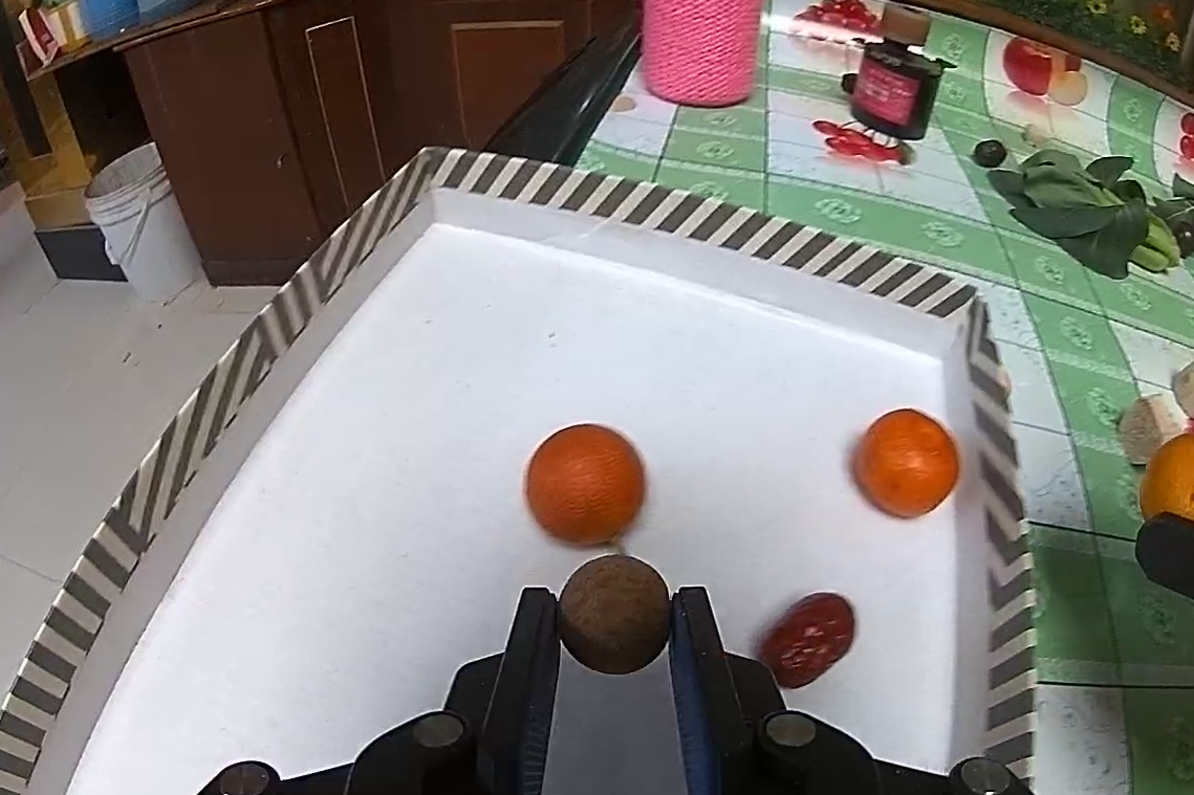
**in this photo, which way does the small brown round fruit at (x=614, y=615) have to slide to end up at the red date at (x=806, y=639): right or left?**
Right.

**If the robot picked up the white tray at (x=392, y=340), which way would it have to carry it in the image to reach the red date at (x=806, y=639), down or up?**
Down.

**right or left: where does the white tray at (x=392, y=340) have to go to get to the red date at (x=806, y=639)?**
Right.

**Vertical direction only, in the image: which way is the white tray at (x=392, y=340) from the small brown round fruit at (x=614, y=615), up or down?**
Up.

**Suppose the fingers open to 4.1 cm. Is the small brown round fruit at (x=614, y=615) narrow enough to slip between them?**
Yes.

